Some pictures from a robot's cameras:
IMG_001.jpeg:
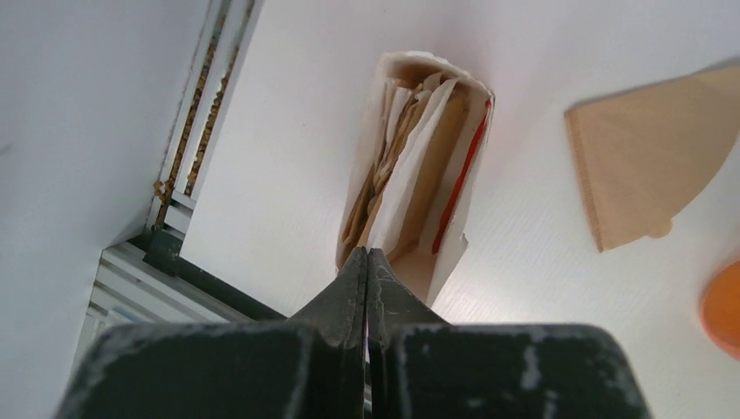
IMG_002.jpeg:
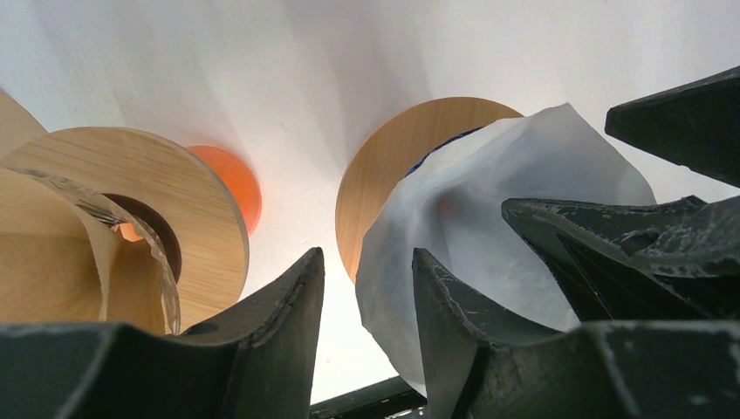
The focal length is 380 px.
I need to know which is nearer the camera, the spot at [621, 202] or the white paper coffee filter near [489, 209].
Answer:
the spot at [621, 202]
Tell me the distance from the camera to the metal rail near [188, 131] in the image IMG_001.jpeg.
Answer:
approximately 38.7 cm
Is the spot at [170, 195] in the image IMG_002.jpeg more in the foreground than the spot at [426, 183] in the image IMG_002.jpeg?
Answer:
no
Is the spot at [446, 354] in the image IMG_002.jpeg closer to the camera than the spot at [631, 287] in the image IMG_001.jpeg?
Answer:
yes
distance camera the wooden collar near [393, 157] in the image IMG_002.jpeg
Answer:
approximately 18.4 cm
